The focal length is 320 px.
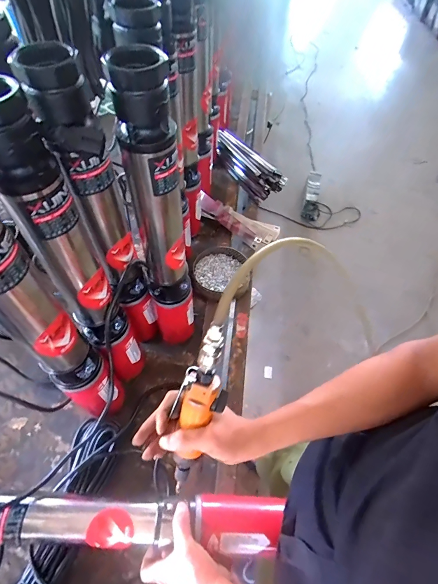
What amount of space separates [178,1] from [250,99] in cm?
110.2

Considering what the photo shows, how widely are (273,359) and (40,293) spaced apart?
137.6 centimetres

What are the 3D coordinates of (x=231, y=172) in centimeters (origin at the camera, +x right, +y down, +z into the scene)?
(4.1, -38.7, 103.4)

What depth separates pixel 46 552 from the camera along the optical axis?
0.468 metres

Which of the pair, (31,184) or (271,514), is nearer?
(31,184)

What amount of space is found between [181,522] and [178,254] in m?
0.379

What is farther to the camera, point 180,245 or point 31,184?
point 180,245

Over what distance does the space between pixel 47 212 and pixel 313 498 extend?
489 millimetres

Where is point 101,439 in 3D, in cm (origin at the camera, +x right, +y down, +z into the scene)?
(-20.7, 26.0, 56.3)

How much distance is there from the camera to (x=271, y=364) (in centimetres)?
158.8

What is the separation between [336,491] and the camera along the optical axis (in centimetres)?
41.3

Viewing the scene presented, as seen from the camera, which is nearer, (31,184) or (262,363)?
(31,184)

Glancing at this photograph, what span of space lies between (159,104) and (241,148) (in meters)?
0.802

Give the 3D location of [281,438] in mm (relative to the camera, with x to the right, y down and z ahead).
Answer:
(78, 184, 400)

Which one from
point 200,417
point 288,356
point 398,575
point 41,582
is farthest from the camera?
point 288,356

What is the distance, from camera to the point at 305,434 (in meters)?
0.405

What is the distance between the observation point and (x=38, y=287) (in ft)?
1.103

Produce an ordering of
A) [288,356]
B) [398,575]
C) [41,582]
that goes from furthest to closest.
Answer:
[288,356], [41,582], [398,575]

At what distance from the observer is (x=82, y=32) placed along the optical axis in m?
0.519

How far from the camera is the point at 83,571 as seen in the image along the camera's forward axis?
49.3 cm

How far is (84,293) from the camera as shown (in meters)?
0.410

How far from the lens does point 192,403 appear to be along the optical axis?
1.184 feet
